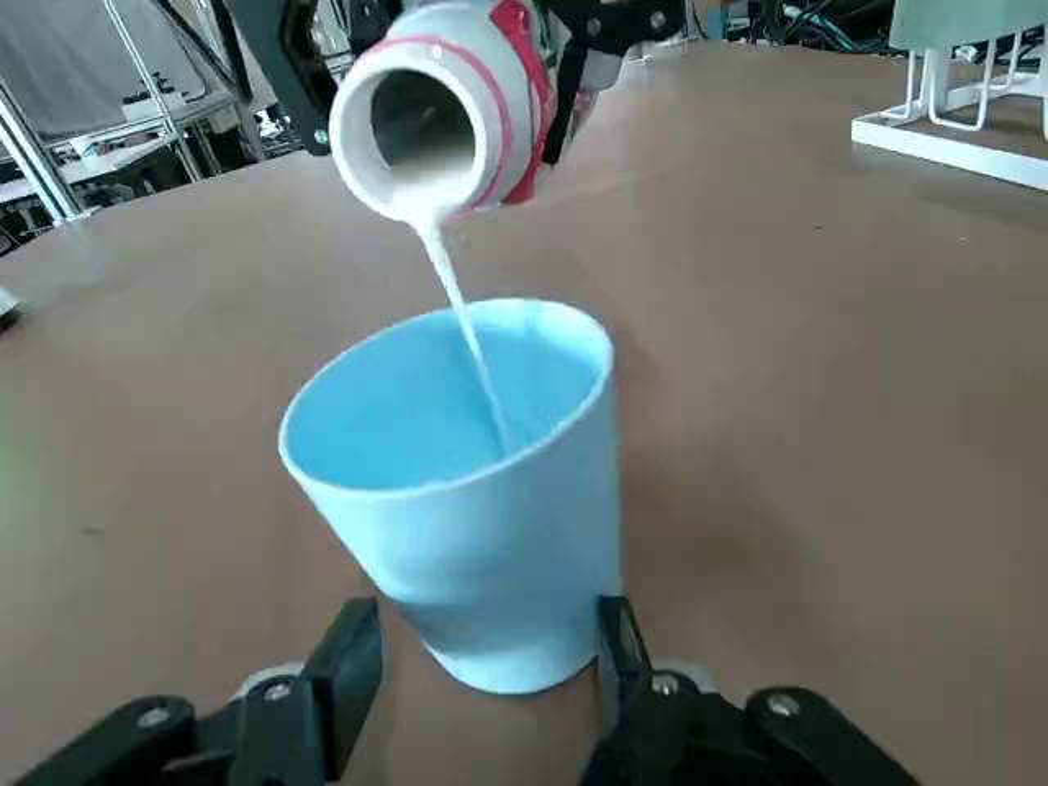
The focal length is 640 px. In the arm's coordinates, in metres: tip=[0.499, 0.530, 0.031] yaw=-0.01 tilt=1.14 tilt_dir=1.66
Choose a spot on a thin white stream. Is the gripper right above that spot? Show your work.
Thin white stream: pixel (467, 329)
Where the gripper would land: (516, 681)
Error right in the picture ~ 0.006 m (as if seen from straight overhead; perspective puts the point's pixel left of the landing spot)
Error up in the picture ~ 0.045 m
Picture right, in the arm's axes = (cos(yaw), sin(yaw)) = (cos(-0.01), sin(-0.01)) = (1.000, -0.010)
Picture up, in the arm's axes = (-sin(yaw), cos(yaw)) = (0.010, 1.000)
Move = error right * picture right + error up * picture up = 0.006 * (1.000, -0.010) + 0.045 * (0.010, 1.000) = (0.006, 0.045) m
Target = tip + move = (0.499, 0.530) + (0.006, 0.045) = (0.505, 0.575) m
Distance to move = sqrt(0.006**2 + 0.045**2) = 0.045 m
Lined up (within 0.02 m)? 0.045 >= 0.02, so no
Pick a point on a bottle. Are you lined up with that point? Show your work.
Bottle: pixel (442, 125)
Where the gripper would land: (516, 681)
Error right in the picture ~ 0.012 m (as if seen from straight overhead; perspective puts the point's pixel left of the landing spot)
Error up in the picture ~ 0.058 m
Picture right, in the arm's axes = (cos(yaw), sin(yaw)) = (cos(-0.01), sin(-0.01)) = (1.000, -0.010)
Picture up, in the arm's axes = (-sin(yaw), cos(yaw)) = (0.010, 1.000)
Move = error right * picture right + error up * picture up = 0.012 * (1.000, -0.010) + 0.058 * (0.010, 1.000) = (0.013, 0.058) m
Target = tip + move = (0.499, 0.530) + (0.013, 0.058) = (0.512, 0.588) m
Distance to move = sqrt(0.013**2 + 0.058**2) = 0.059 m
Lined up (within 0.02 m)? 0.059 >= 0.02, so no
